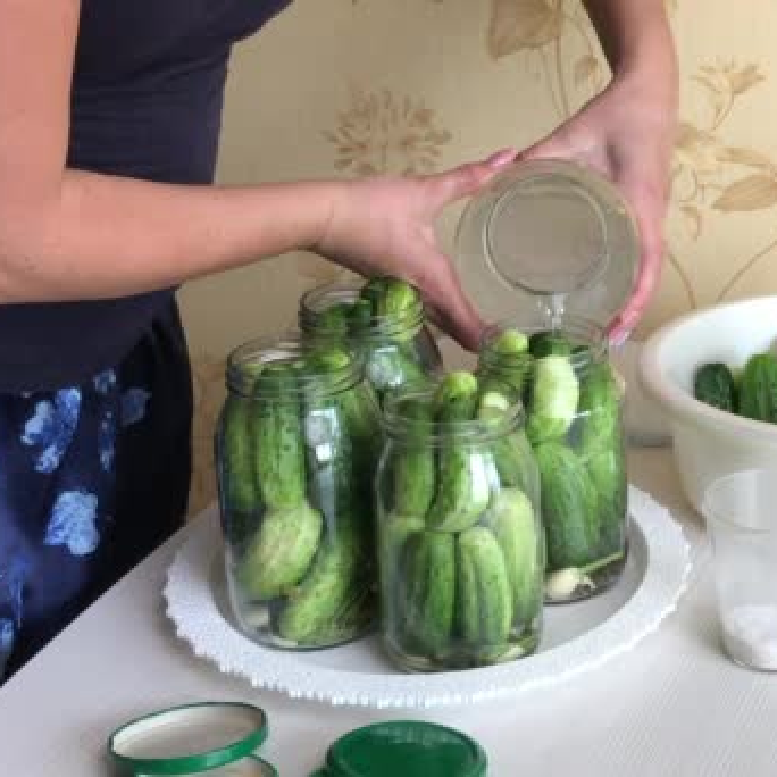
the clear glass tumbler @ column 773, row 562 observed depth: 5 feet
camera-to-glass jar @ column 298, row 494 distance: 4 feet
